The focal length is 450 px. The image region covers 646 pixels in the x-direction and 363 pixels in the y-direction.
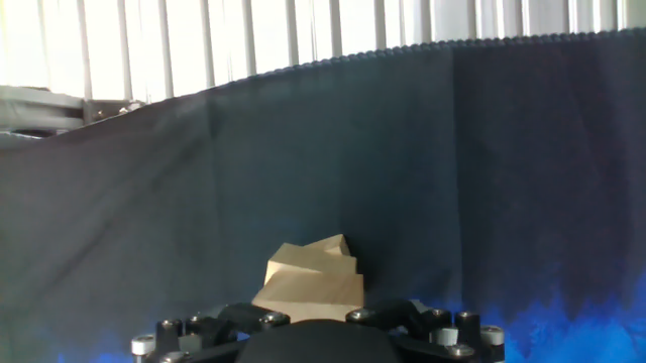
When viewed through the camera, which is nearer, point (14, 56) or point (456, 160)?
point (456, 160)

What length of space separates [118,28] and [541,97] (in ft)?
1.258

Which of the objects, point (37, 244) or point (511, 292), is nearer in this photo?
point (511, 292)

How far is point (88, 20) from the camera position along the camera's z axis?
425mm

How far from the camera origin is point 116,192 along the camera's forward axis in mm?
433

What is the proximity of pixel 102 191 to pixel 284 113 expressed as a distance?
7.43 inches

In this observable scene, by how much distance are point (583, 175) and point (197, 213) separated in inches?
13.59

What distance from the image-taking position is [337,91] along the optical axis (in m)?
0.408

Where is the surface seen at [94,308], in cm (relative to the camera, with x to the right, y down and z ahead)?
(-22.4, 12.6, 44.3)

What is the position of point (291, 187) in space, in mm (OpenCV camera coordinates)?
(-32, 9, 418)

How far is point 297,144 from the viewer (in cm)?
41.5

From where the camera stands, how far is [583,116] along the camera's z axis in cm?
39.0

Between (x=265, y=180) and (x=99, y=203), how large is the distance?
0.162m

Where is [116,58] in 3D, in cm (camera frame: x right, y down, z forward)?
(-19.4, -11.0, 42.5)

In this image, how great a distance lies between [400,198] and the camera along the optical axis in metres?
0.409

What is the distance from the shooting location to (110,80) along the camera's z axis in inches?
16.79

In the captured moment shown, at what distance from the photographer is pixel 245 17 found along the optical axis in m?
0.413

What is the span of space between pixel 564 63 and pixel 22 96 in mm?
430

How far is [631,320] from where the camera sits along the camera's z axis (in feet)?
1.300

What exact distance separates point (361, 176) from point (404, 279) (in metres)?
0.101

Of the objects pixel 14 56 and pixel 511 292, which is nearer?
pixel 511 292
